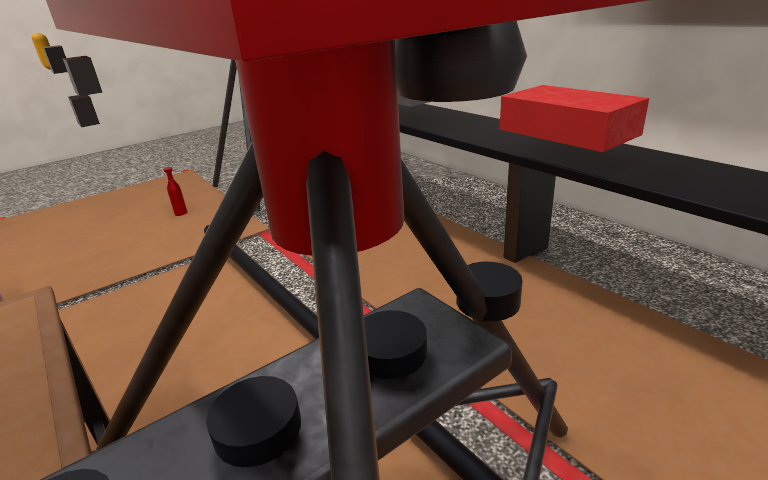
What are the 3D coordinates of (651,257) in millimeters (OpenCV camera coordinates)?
(1719, 112, 3033)

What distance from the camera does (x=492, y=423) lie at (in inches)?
78.01

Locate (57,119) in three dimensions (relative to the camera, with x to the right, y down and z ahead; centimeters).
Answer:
(-399.7, -147.5, 577.9)

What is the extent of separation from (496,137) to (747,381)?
1760 mm

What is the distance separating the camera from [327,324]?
0.689m

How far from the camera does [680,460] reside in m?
1.753

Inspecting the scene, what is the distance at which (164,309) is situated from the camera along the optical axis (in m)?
2.852

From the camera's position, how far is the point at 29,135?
18.594 ft

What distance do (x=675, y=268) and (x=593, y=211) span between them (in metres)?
0.816

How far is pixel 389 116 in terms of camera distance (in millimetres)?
764

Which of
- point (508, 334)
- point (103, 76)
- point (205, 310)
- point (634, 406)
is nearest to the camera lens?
point (508, 334)

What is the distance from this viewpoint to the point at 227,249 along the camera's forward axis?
101.9 cm

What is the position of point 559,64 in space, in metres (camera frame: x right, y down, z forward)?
(1.268, -1.268, 3.410)

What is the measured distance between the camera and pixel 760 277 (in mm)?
2763

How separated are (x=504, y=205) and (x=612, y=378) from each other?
6.467 feet

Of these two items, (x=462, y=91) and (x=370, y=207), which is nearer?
(x=370, y=207)

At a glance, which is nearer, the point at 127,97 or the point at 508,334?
the point at 508,334

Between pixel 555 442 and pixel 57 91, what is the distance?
6.524 m

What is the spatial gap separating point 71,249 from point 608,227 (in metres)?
4.059

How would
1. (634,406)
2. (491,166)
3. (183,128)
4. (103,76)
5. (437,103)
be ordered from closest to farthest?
(634,406) < (491,166) < (437,103) < (103,76) < (183,128)

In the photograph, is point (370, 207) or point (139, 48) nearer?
point (370, 207)

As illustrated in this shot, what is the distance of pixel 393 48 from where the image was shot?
2.462ft

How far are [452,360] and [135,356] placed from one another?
2.038 m
